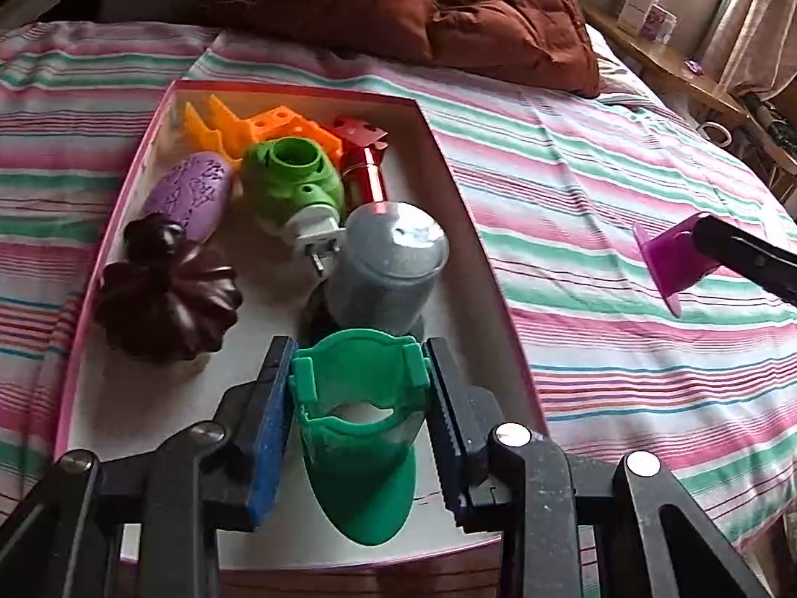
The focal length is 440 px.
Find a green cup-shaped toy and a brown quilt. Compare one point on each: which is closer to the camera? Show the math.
Green cup-shaped toy: pixel (286, 175), depth: about 22.8 cm
Brown quilt: pixel (490, 9), depth: about 49.5 cm
Compare the depths: 22.8 < 49.5
Closer to the camera: green cup-shaped toy
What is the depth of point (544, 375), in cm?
21.7
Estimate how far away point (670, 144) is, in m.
0.540
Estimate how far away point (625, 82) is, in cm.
64.1
